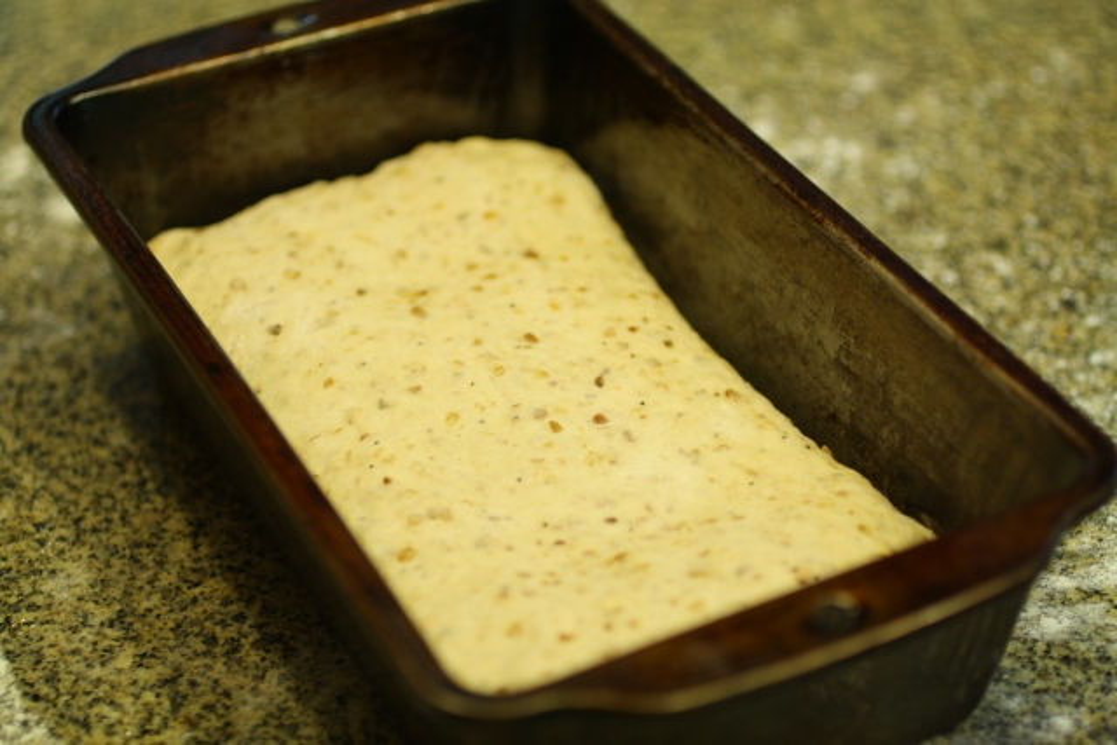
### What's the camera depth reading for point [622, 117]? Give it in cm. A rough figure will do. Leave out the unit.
53

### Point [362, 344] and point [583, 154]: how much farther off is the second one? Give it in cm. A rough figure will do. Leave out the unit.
8

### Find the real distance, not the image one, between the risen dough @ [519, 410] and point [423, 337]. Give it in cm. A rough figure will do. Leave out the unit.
4

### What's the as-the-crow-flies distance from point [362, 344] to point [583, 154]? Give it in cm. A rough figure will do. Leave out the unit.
11

